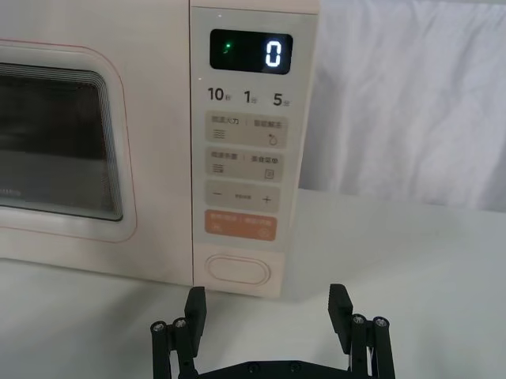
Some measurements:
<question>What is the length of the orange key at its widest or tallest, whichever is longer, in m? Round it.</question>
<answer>0.06 m</answer>
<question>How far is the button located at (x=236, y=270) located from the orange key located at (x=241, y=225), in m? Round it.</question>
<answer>0.05 m</answer>
